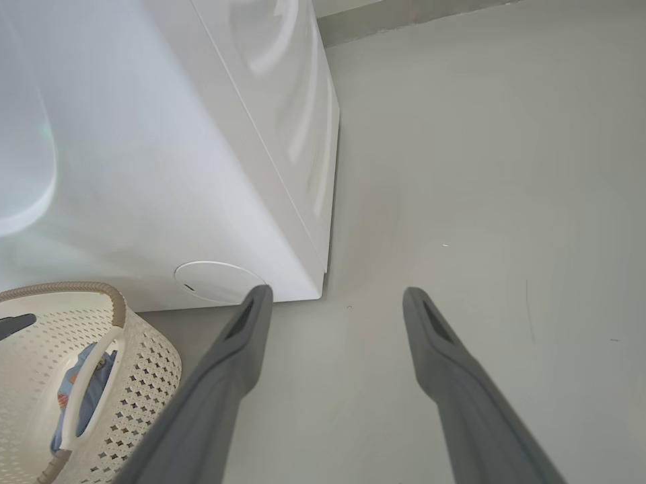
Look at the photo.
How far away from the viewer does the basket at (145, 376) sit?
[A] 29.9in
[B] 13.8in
B
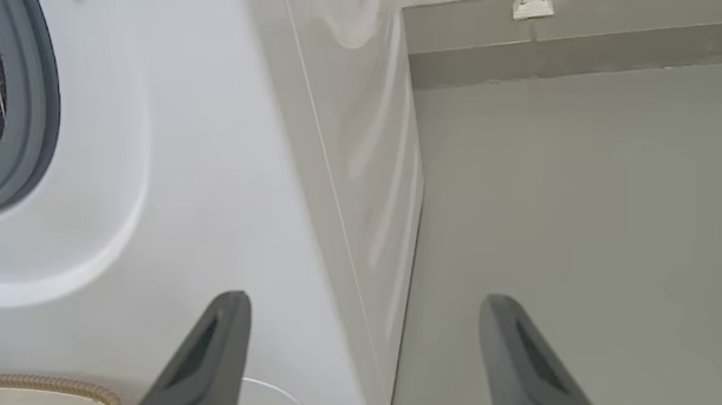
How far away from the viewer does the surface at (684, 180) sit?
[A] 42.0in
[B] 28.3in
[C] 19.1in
B
